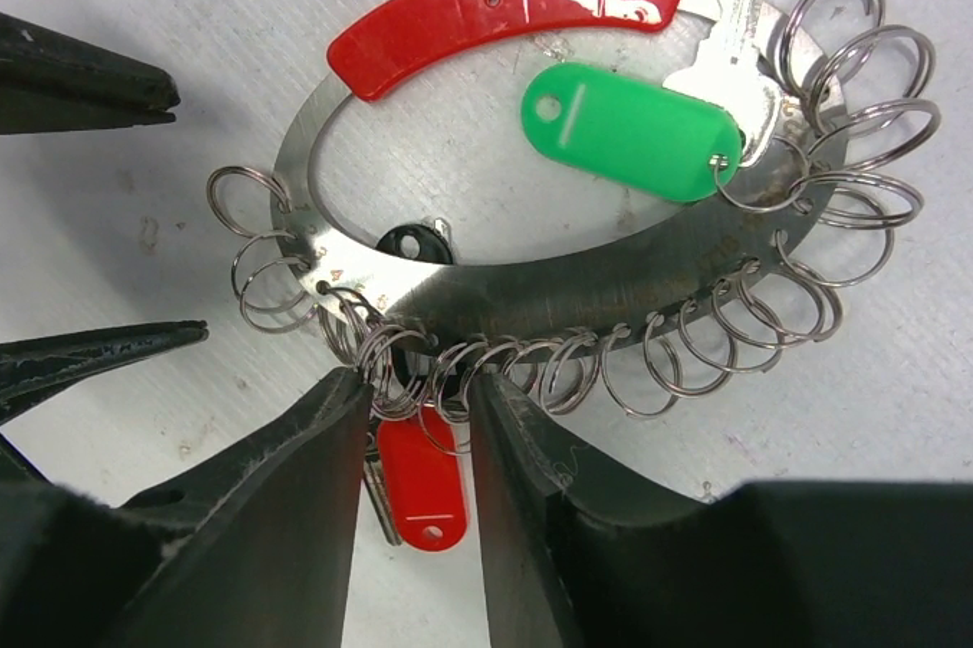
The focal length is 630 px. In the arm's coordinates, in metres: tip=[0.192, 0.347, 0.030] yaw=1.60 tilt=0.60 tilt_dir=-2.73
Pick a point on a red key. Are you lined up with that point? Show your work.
Red key: at (426, 493)
Where the gripper would land if lowered straight down: (434, 347)
Error right in the image ≈ -0.002 m
Error up in the image ≈ -0.047 m
Image right, in the arm's axes = (cos(yaw), sin(yaw)) = (cos(1.60), sin(1.60)) = (-0.029, 1.000)
Image up, in the arm's axes = (-sin(yaw), cos(yaw)) = (-1.000, -0.029)
Move = error right × image right + error up × image up = -0.002 × (-0.029, 1.000) + (-0.047) × (-1.000, -0.029) = (0.047, -0.001) m
Target = tip + move = (0.192, 0.347) + (0.047, -0.001) = (0.239, 0.346) m
Distance to move = √(0.047² + (-0.001)²) = 0.047 m
Lined up (within 0.02 m)? 0.047 ≥ 0.02, so no
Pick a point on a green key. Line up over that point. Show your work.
Green key: at (612, 124)
Where the gripper would land if lowered straight down: (434, 347)
Error right in the image ≈ 0.041 m
Error up in the image ≈ 0.059 m
Image right, in the arm's axes = (cos(yaw), sin(yaw)) = (cos(1.60), sin(1.60)) = (-0.029, 1.000)
Image up, in the arm's axes = (-sin(yaw), cos(yaw)) = (-1.000, -0.029)
Move = error right × image right + error up × image up = 0.041 × (-0.029, 1.000) + 0.059 × (-1.000, -0.029) = (-0.060, 0.039) m
Target = tip + move = (0.192, 0.347) + (-0.060, 0.039) = (0.132, 0.386) m
Distance to move = √((-0.060)² + 0.039²) = 0.072 m
Already lined up (within 0.02 m)? 0.072 ≥ 0.02, so no
